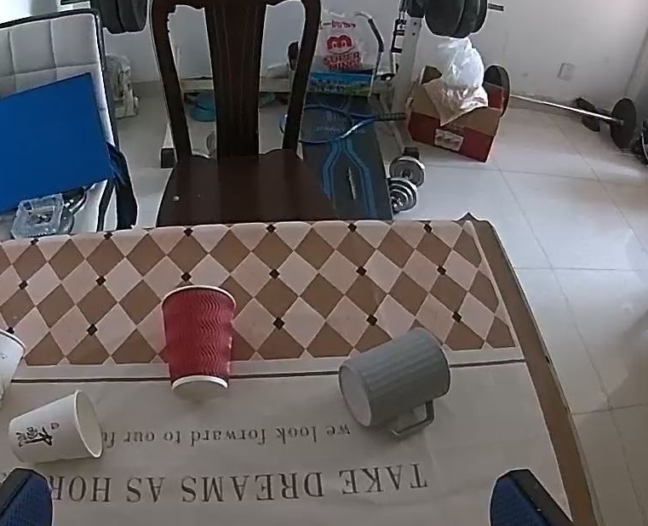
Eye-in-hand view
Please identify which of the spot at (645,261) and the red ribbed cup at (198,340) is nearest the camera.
the red ribbed cup at (198,340)
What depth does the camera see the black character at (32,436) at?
0.471 m
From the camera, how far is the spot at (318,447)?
0.564 m
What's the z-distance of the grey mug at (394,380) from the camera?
0.546 m
